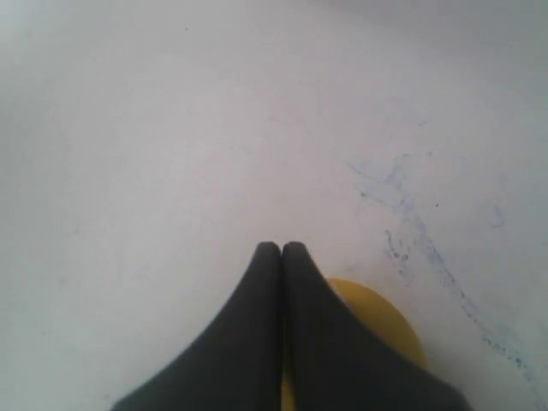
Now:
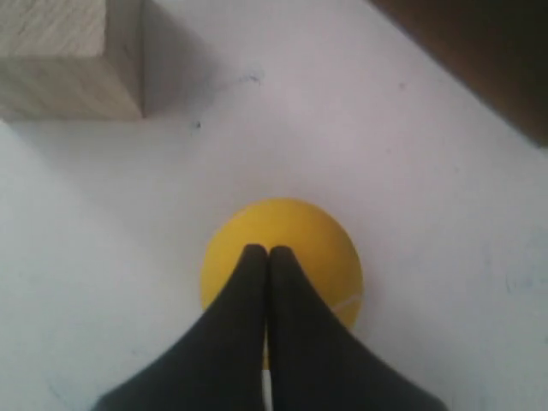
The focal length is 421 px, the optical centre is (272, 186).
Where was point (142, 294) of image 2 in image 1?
[390, 77]
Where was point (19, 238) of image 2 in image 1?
[270, 50]
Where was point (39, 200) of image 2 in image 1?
[281, 18]
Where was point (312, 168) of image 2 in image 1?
out of view
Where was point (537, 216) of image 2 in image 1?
out of view
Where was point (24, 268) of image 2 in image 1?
[280, 72]
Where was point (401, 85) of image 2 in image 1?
out of view
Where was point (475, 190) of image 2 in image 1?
out of view
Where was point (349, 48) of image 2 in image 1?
out of view
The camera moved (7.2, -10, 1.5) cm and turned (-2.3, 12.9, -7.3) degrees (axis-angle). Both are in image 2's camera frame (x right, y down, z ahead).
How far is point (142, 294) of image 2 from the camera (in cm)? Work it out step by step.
Same point in image 1: (390, 77)
Lens distortion: small
Without the rotation = (390, 77) rotated by (2.3, -12.9, 7.3) degrees = (307, 73)
Parallax in y = 73 − 294 = -221 px
Pixels from centre = 73 − 186 = -113 px
Depth = (focal length × move down − pixels from centre × move ahead) ÷ parallax = (421 × (-10) − (-113) × 1.5) ÷ (-221) = (-4210 − (-169.5)) ÷ (-221) = -4040.5 ÷ (-221) = 18.3 cm
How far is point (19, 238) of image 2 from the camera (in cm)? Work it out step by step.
Same point in image 1: (270, 50)
Lens distortion: small
Without the rotation = (270, 50) rotated by (2.3, -12.9, 7.3) degrees = (192, 22)
Parallax in y = 22 − 238 = -216 px
Pixels from centre = 22 − 186 = -164 px
Depth = (focal length × move down − pixels from centre × move ahead) ÷ parallax = (421 × (-10) − (-164) × 1.5) ÷ (-216) = (-4210 − (-246)) ÷ (-216) = -3964 ÷ (-216) = 18.4 cm
